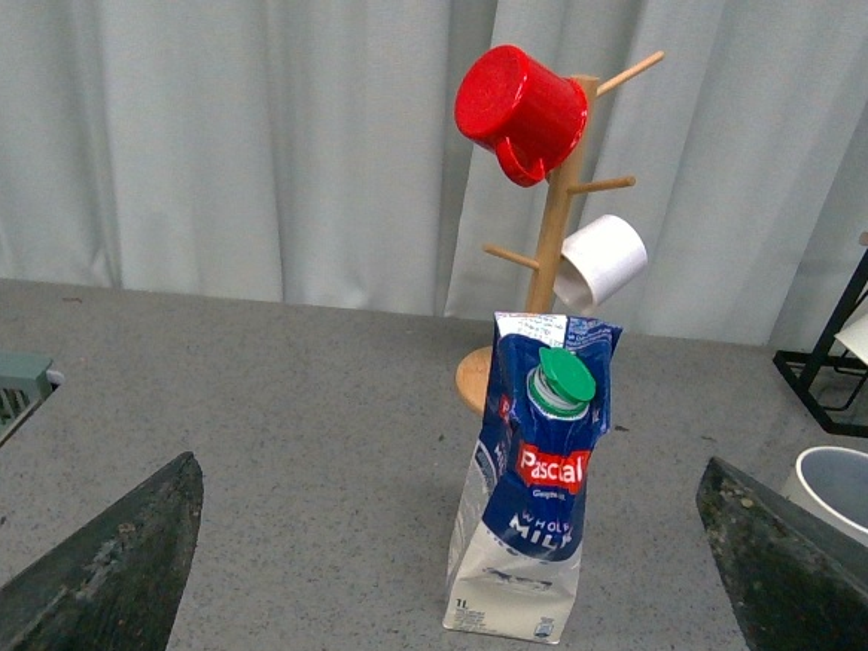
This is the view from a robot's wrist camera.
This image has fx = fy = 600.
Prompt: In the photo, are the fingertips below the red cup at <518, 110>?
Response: Yes.

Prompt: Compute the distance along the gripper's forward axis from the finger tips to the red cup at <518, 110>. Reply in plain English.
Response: Looks like 34.8 centimeters.

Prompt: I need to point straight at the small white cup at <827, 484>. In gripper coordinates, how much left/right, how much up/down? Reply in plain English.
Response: The gripper should go 29.3 centimeters right and 20.4 centimeters down.

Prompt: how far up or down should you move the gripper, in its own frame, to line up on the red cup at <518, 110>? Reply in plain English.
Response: It's 2.0 centimeters up.

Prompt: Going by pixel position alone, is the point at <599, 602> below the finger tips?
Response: Yes.

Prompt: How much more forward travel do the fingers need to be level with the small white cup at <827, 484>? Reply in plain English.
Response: It's 23.4 centimeters.

